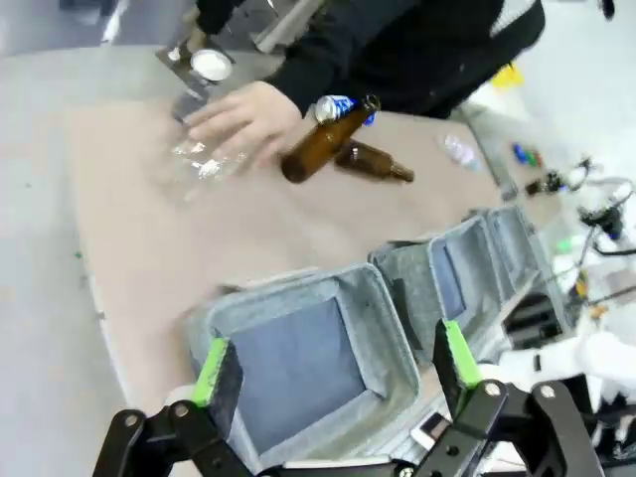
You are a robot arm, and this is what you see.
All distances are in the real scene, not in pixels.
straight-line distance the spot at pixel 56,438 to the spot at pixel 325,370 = 95.0 cm
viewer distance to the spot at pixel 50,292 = 92.7 cm
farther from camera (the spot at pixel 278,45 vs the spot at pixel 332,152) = The spot at pixel 278,45
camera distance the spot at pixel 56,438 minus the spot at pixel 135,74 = -64.2 cm
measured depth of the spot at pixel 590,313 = 191.1 cm
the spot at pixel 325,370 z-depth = 49.1 cm
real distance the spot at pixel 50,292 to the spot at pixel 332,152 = 102.2 cm
